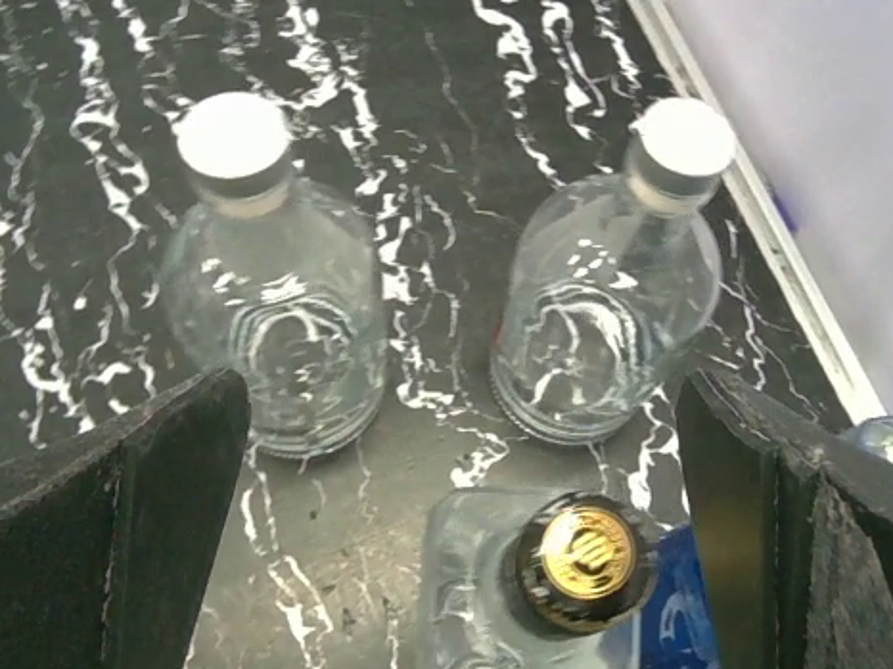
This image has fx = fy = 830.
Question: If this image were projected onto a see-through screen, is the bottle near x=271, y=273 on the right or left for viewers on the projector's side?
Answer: left

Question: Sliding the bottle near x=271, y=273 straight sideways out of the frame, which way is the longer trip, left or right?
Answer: right

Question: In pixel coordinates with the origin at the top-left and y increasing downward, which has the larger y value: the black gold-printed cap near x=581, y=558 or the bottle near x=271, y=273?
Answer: the black gold-printed cap

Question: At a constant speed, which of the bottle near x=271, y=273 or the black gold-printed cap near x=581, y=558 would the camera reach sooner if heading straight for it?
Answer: the black gold-printed cap

